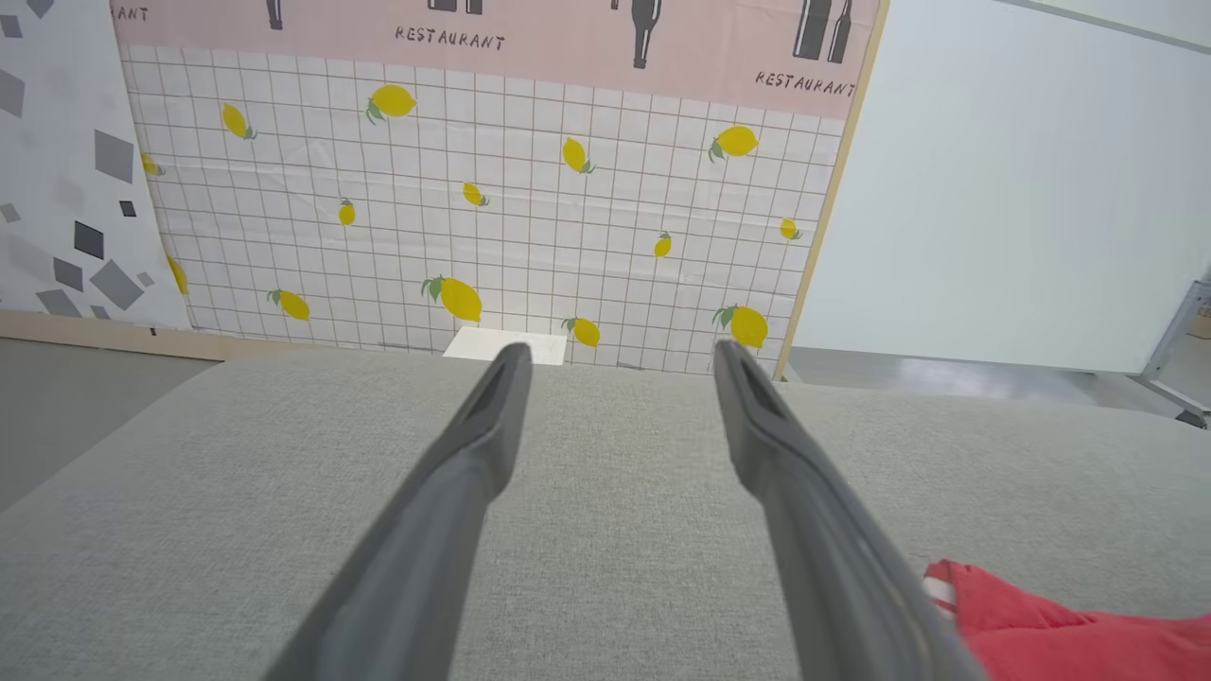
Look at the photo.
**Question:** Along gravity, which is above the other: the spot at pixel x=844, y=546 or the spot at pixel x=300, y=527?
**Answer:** The spot at pixel x=844, y=546

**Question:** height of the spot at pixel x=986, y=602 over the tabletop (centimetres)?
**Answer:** About 2.5cm

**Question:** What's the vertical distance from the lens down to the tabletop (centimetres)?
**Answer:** About 21.8cm

